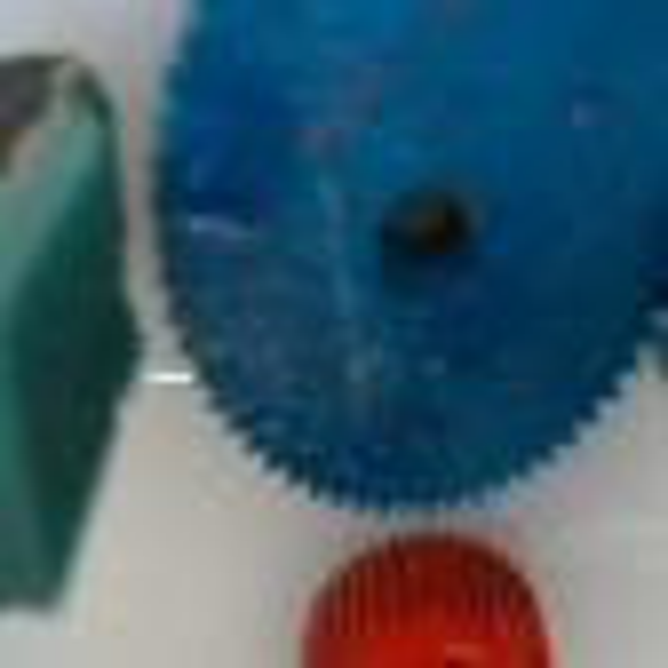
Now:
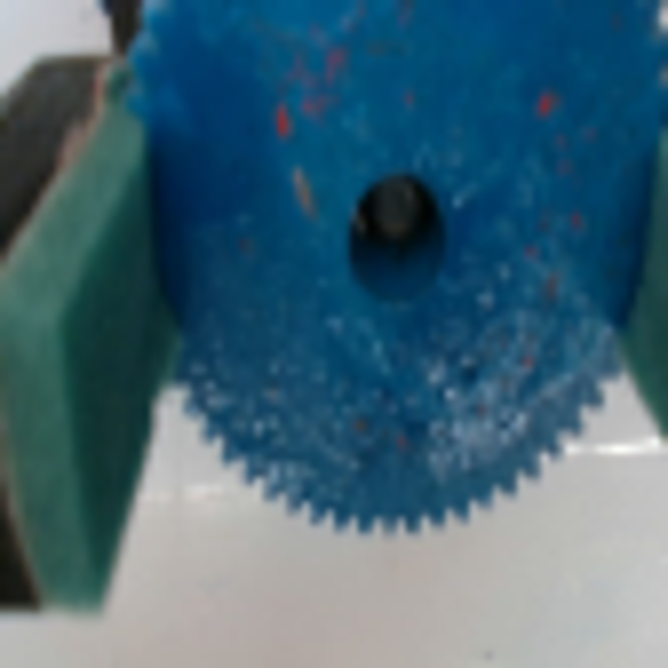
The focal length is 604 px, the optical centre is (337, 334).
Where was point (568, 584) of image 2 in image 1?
out of view
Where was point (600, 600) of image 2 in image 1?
out of view
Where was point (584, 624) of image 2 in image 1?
out of view
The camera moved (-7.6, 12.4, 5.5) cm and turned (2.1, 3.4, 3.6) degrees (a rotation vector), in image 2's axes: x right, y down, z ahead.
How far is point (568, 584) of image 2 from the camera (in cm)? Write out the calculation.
Same point in image 1: out of view, so can't triangulate
Depth by eye ≈ 35.0 cm
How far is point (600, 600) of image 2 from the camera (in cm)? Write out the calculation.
Same point in image 1: out of view, so can't triangulate
Depth by eye ≈ 35.4 cm
